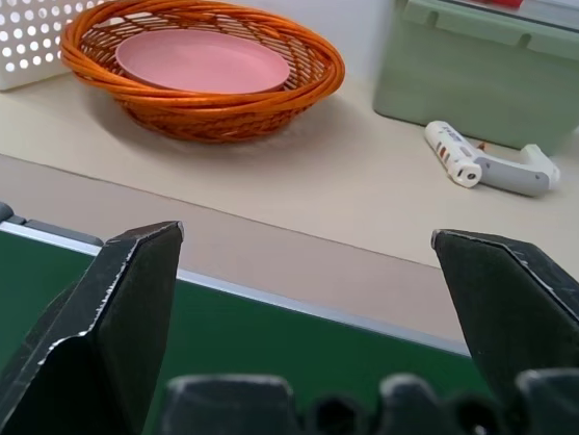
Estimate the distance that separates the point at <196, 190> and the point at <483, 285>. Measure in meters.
Roughly 0.25 m
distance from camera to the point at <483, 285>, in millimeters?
Roughly 83 mm
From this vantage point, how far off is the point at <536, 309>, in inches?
Roughly 3 in
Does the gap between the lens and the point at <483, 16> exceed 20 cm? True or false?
True
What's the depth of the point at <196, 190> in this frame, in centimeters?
Roughly 31 cm
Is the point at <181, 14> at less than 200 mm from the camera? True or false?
False
